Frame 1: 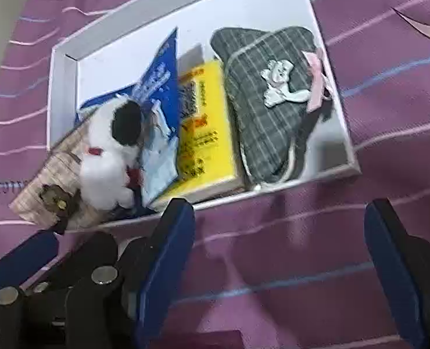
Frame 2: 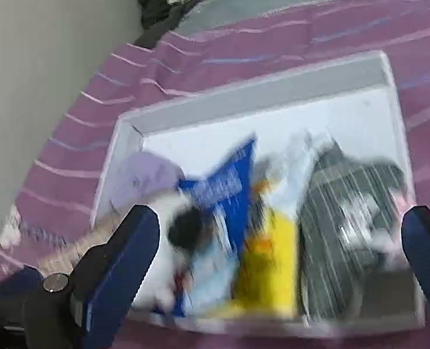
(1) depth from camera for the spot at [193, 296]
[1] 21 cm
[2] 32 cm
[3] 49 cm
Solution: [1]
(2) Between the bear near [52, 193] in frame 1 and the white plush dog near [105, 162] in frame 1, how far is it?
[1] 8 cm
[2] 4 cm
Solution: [1]
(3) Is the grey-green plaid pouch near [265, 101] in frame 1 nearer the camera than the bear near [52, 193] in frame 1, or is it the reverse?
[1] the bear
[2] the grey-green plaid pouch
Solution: [2]
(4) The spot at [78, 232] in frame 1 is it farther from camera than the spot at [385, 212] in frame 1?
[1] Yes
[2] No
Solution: [1]
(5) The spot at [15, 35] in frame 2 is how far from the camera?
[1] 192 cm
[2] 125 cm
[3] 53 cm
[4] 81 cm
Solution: [3]
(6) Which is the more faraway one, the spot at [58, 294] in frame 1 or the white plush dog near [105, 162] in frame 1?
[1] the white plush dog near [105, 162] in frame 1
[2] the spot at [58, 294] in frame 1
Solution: [1]
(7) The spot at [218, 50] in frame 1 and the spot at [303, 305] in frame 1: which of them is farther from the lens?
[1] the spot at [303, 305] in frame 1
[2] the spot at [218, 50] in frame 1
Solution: [2]
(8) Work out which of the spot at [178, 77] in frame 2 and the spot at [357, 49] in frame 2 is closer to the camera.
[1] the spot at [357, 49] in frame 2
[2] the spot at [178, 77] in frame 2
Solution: [1]
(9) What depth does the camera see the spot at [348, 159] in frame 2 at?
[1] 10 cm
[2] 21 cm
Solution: [2]
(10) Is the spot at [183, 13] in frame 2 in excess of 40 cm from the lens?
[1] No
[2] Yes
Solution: [2]
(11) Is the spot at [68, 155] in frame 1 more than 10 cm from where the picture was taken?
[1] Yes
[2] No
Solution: [1]
